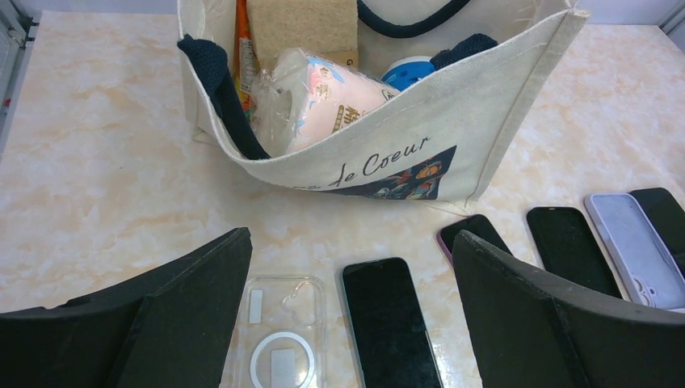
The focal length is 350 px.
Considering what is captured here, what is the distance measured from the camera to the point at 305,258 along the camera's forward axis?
0.354 metres

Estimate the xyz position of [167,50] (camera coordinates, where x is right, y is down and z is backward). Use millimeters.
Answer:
(-240, -191, -461)

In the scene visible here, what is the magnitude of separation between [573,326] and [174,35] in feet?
1.814

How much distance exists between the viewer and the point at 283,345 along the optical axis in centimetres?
31.1

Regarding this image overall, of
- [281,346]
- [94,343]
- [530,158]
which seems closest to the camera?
[94,343]

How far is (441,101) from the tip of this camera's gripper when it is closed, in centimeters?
11.3

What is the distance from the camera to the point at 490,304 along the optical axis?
0.355ft

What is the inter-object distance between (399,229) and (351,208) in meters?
0.058

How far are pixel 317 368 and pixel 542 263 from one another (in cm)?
27.7

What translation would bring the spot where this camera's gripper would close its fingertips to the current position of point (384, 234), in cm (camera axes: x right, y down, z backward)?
(3.9, 2.5, -23.2)

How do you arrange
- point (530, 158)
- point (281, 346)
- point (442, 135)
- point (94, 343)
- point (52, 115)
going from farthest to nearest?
point (530, 158) > point (52, 115) > point (281, 346) > point (442, 135) > point (94, 343)

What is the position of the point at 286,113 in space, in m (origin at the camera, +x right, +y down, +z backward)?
(-0.049, -0.063, -0.275)

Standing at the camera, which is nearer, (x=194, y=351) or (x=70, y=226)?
(x=194, y=351)

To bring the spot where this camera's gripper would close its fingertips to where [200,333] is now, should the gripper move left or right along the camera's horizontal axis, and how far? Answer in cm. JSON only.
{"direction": "left", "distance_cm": 4.3}

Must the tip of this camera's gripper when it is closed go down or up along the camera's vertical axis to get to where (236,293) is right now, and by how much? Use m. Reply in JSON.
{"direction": "down", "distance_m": 0.018}

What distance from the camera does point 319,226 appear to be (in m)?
0.373

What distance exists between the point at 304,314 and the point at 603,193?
16.46 inches

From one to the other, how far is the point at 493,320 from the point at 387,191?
216 mm

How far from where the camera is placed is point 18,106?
1.254 feet

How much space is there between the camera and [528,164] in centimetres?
47.1

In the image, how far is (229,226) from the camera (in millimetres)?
356

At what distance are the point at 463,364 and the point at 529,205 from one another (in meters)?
0.217

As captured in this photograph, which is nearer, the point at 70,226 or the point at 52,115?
the point at 70,226

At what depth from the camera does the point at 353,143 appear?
20.2 cm

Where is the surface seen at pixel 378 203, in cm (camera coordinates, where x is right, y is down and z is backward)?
(3.5, 1.0, -40.0)

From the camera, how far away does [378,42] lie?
37.6 centimetres
